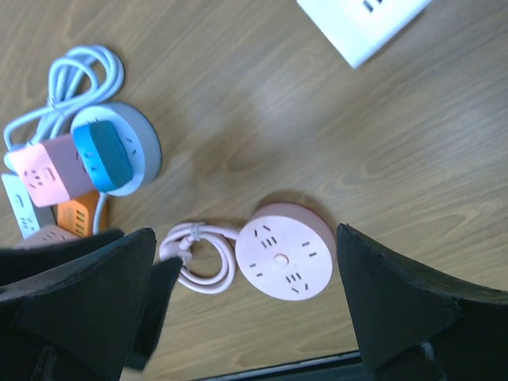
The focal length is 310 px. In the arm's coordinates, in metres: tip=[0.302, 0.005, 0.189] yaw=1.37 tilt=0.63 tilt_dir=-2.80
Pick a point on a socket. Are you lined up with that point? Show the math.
Socket: at (32, 217)
Where the gripper would land if it went straight down: (311, 157)
Gap right in the picture ≈ -0.373 m
Gap up in the picture ≈ -0.106 m
Picture right, in the arm's axes = (cos(yaw), sin(yaw)) = (cos(1.37), sin(1.37)) = (0.199, 0.980)
Picture up, in the arm's axes = (-sin(yaw), cos(yaw)) = (-0.980, 0.199)
Move = gap right * picture right + gap up * picture up = -0.373 * (0.199, 0.980) + (-0.106) * (-0.980, 0.199) = (0.030, -0.387) m
Target = tip + move = (0.302, 0.005) + (0.030, -0.387) = (0.332, -0.382) m
Length of the move = sqrt(0.030^2 + (-0.387)^2) = 0.388 m
Lined up (within 0.02 m)? 0.388 >= 0.02, so no
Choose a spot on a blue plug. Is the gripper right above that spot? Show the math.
Blue plug: at (101, 150)
Where the gripper would land if it went straight down: (311, 157)
Gap right in the picture ≈ -0.175 m
Gap up in the picture ≈ 0.011 m
Picture right, in the arm's axes = (cos(yaw), sin(yaw)) = (cos(1.37), sin(1.37)) = (0.199, 0.980)
Picture up, in the arm's axes = (-sin(yaw), cos(yaw)) = (-0.980, 0.199)
Move = gap right * picture right + gap up * picture up = -0.175 * (0.199, 0.980) + 0.011 * (-0.980, 0.199) = (-0.046, -0.169) m
Target = tip + move = (0.302, 0.005) + (-0.046, -0.169) = (0.256, -0.164) m
Length of the move = sqrt((-0.046)^2 + (-0.169)^2) = 0.175 m
Lined up (within 0.02 m)? 0.175 >= 0.02, so no
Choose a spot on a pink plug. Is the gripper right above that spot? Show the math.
Pink plug: at (50, 168)
Where the gripper would land if it went straight down: (311, 157)
Gap right in the picture ≈ -0.225 m
Gap up in the picture ≈ -0.006 m
Picture right, in the arm's axes = (cos(yaw), sin(yaw)) = (cos(1.37), sin(1.37)) = (0.199, 0.980)
Picture up, in the arm's axes = (-sin(yaw), cos(yaw)) = (-0.980, 0.199)
Move = gap right * picture right + gap up * picture up = -0.225 * (0.199, 0.980) + (-0.006) * (-0.980, 0.199) = (-0.039, -0.222) m
Target = tip + move = (0.302, 0.005) + (-0.039, -0.222) = (0.263, -0.217) m
Length of the move = sqrt((-0.039)^2 + (-0.222)^2) = 0.225 m
Lined up (within 0.02 m)? 0.225 >= 0.02, so no
